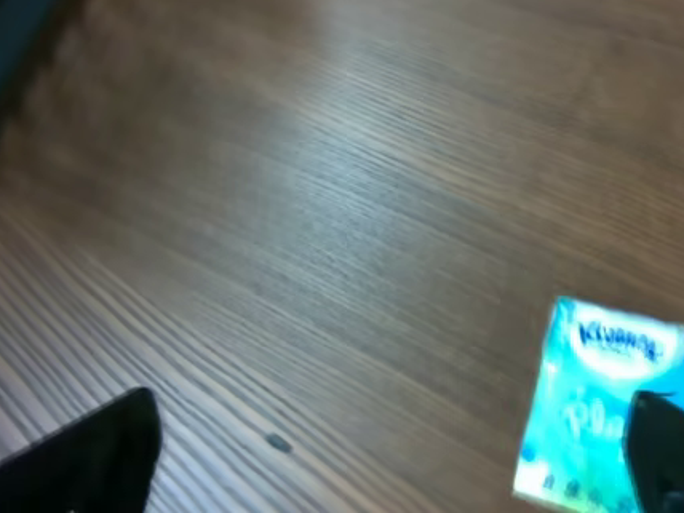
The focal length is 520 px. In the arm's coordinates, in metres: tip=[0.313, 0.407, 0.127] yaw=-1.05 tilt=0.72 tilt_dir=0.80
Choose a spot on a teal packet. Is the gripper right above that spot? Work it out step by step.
Teal packet: at (616, 352)
Going straight down, the gripper lands at: (468, 384)
Offset right in the picture: about 0.057 m
Offset up in the picture: about 0.013 m
Picture right, in the arm's axes = (cos(yaw), sin(yaw)) = (cos(-1.05), sin(-1.05)) = (0.498, -0.867)
Picture up, in the arm's axes = (-sin(yaw), cos(yaw)) = (0.867, 0.498)
Move = offset right * picture right + offset up * picture up = 0.057 * (0.498, -0.867) + 0.013 * (0.867, 0.498) = (0.040, -0.043) m
New position = tip + move = (0.313, 0.407) + (0.040, -0.043) = (0.353, 0.364) m
Distance to move = sqrt(0.040^2 + (-0.043)^2) = 0.059 m
Lined up (within 0.02 m)? 0.059 >= 0.02, so no
